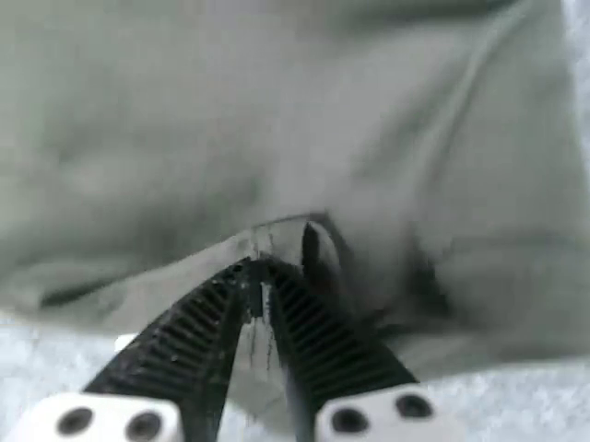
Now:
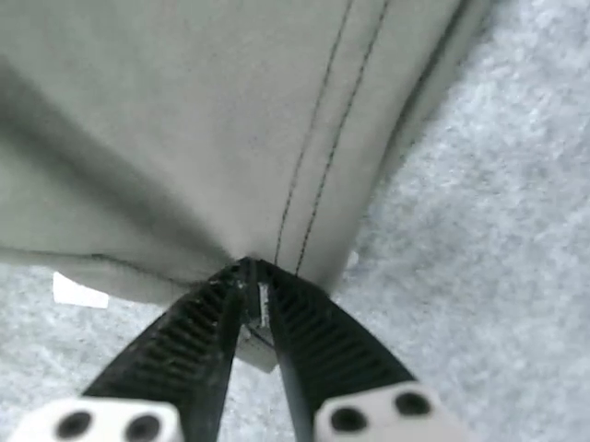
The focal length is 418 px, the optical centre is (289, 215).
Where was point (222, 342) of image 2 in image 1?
on the gripper
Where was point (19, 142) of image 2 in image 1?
[163, 246]
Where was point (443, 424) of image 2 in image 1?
on the gripper
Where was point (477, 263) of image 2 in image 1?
hidden
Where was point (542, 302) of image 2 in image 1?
out of view
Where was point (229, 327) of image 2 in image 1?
on the gripper
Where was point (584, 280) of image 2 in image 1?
out of view
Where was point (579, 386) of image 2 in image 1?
out of view
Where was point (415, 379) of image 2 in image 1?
on the gripper
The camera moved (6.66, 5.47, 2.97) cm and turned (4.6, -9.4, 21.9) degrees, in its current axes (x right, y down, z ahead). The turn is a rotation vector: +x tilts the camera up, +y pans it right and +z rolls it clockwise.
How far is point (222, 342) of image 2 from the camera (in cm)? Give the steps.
Same point in image 1: it moves with the camera, so can't triangulate
Estimated depth ≈ 9.8 cm
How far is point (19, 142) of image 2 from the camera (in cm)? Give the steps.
Same point in image 1: (163, 246)
Lens distortion: small
Corrected for the turn = (163, 246) rotated by (-4.6, 9.4, -21.9) degrees = (258, 309)
Parallax in x = 258 − 19 = 239 px
Pixels from centre = 258 − 289 = -31 px
Depth = (focal length × move right − pixels from centre × move ahead) / parallax = (418 × 6.66 − (-31) × 2.97) / 239 = (2783.88 − (-92.07)) / 239 = 2875.95 / 239 = 12.0 cm
